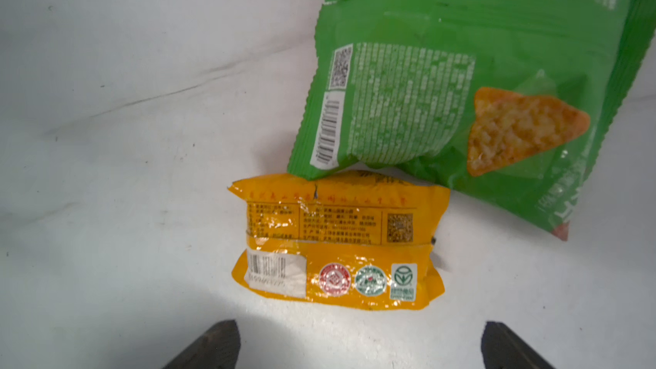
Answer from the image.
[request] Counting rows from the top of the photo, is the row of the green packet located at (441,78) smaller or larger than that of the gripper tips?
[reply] Smaller.
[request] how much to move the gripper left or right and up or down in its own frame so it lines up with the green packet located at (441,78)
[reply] 2.7 cm right, then 7.9 cm up.
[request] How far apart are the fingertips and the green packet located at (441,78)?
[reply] 9.2 cm.
